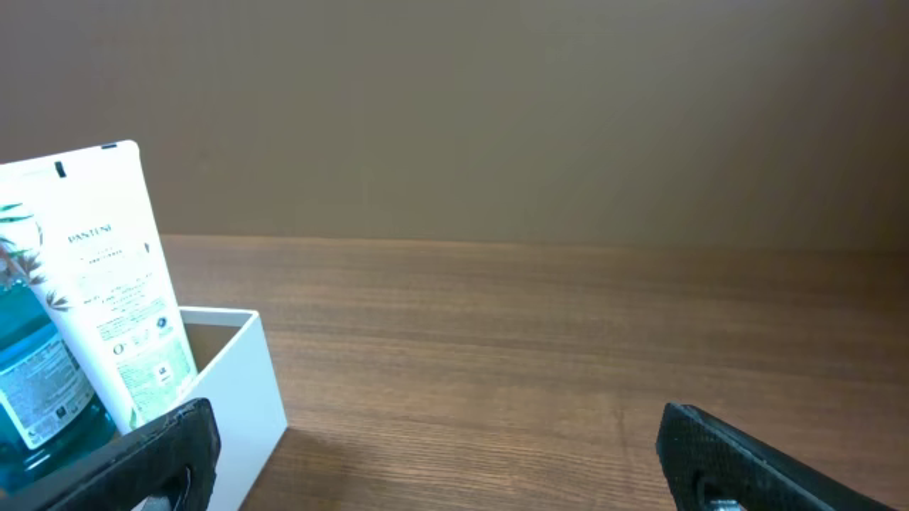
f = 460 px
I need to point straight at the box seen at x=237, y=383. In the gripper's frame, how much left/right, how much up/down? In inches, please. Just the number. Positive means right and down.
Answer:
[-5.0, 4.5]
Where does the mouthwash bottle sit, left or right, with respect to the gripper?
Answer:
left
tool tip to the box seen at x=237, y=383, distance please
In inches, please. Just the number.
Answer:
8.8
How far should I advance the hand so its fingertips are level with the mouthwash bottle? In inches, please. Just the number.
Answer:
5.6
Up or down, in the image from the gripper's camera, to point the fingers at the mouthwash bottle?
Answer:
down
